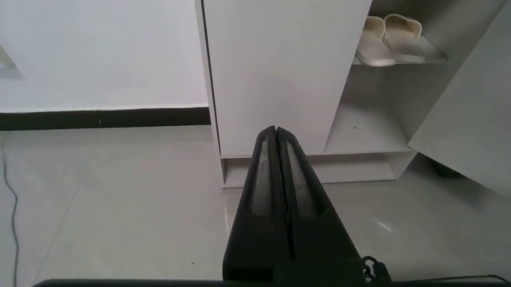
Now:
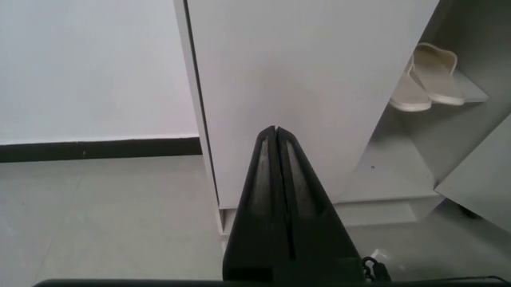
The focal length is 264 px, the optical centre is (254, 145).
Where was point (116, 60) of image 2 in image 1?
[133, 32]
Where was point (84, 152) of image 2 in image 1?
[100, 121]
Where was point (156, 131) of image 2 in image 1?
[164, 101]
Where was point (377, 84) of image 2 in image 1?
[346, 35]
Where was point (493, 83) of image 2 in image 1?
[448, 46]
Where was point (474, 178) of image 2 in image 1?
[437, 129]
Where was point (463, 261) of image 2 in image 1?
[434, 210]
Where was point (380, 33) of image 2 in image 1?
out of view
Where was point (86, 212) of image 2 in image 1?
[104, 170]
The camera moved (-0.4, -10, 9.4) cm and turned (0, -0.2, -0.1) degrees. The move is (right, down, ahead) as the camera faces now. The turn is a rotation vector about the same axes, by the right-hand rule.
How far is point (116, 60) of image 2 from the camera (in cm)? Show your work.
In image 1: (133, 32)
Lens distortion: small
With the camera's turn undone = (133, 32) rotated by (0, 0.2, 0.1) degrees = (134, 32)
Parallax in y = 32 - 60 = -28 px
Pixels from centre = 32 - 145 = -113 px
Depth = (focal length * move down - pixels from centre * move ahead) / parallax = (264 * (-10) - (-113) * 9.4) / (-28) = (-2640 - (-1062.2)) / (-28) = -1577.8 / (-28) = 56.4 cm
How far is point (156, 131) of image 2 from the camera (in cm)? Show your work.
In image 1: (164, 101)
Lens distortion: small
With the camera's turn undone = (164, 101) rotated by (0, 0.2, 0.1) degrees = (165, 101)
Parallax in y = 101 - 131 = -30 px
Pixels from centre = 101 - 145 = -44 px
Depth = (focal length * move down - pixels from centre * move ahead) / parallax = (264 * (-10) - (-44) * 9.4) / (-30) = (-2640 - (-413.6)) / (-30) = -2226.4 / (-30) = 74.2 cm
